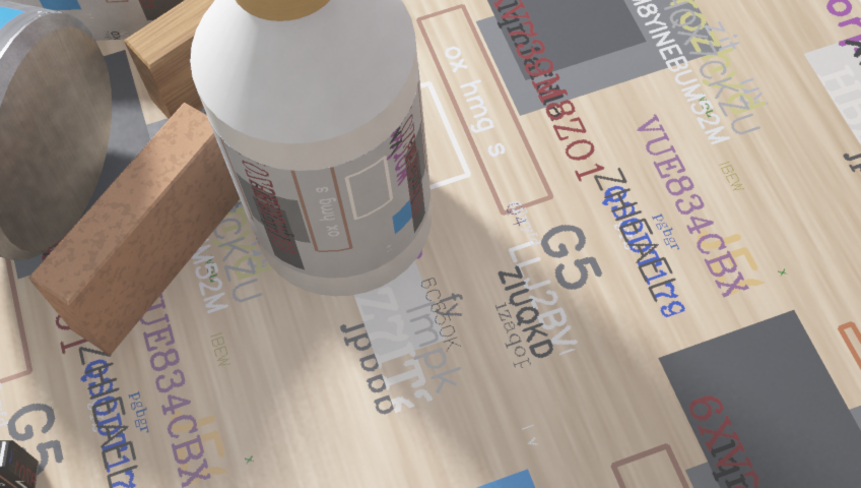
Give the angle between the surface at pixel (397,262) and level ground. Approximately 90 deg.
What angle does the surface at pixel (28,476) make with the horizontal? Approximately 90 deg.
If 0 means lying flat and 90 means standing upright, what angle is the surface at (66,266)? Approximately 0 deg.
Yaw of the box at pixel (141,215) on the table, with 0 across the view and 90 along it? Approximately 56 deg.
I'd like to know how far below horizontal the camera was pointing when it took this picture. Approximately 63 deg.
